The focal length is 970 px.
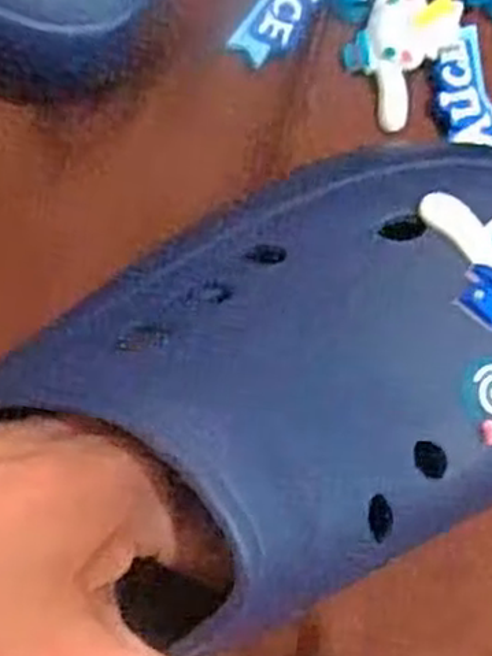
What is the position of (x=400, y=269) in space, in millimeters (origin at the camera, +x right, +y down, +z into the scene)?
(44, -16, 274)

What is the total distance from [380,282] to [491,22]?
5.52 inches

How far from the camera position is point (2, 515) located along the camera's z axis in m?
0.23

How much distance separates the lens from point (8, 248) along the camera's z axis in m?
0.34

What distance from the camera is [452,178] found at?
0.29 metres

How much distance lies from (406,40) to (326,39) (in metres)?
0.03

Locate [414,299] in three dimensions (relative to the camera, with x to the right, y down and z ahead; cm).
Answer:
(4.7, -0.8, 27.0)

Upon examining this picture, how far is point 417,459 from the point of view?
0.25 m

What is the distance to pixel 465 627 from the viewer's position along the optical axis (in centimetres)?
31.7

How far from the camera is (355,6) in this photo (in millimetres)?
351

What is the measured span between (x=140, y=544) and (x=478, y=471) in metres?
0.09

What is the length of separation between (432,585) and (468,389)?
0.09m

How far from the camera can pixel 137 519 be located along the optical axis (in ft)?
0.77

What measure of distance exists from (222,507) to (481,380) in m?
0.09

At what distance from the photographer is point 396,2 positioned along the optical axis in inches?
13.49

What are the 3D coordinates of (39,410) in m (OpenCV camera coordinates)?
(-0.053, 0.021, 0.252)

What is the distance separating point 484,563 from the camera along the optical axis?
1.062 feet

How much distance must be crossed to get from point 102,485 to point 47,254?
135mm
